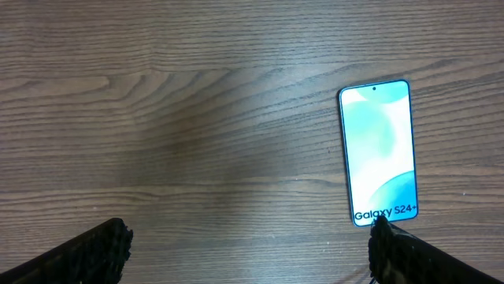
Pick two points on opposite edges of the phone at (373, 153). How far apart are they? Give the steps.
Real size: about 7.7 cm
Opposite edges: (345, 156), (413, 149)
Size in pixels = sqrt((413 - 345)^2 + (156 - 149)^2) = 68 px
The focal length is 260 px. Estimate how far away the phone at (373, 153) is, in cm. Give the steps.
Depth = focal length * real size / size in pixels = 260 * 7.7 / 68 = 29.4 cm
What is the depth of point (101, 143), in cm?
28.2
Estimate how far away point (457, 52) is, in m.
0.275
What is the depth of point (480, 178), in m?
0.295
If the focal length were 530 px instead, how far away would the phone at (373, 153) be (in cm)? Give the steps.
Depth = focal length * real size / size in pixels = 530 * 7.7 / 68 = 60.0 cm
